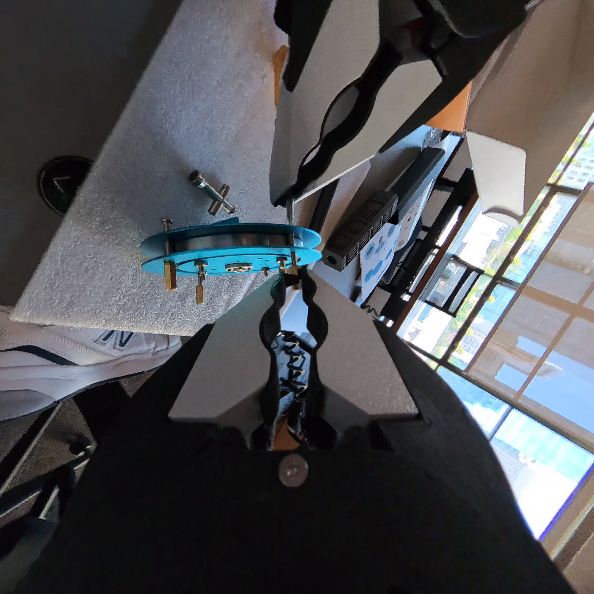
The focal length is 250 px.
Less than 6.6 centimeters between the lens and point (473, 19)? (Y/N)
N.
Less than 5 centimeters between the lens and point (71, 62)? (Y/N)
N.
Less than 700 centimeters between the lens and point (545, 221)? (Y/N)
Y.
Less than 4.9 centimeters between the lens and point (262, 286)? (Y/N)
N.
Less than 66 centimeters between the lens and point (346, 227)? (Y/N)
Y.
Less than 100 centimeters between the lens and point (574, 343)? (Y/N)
N.
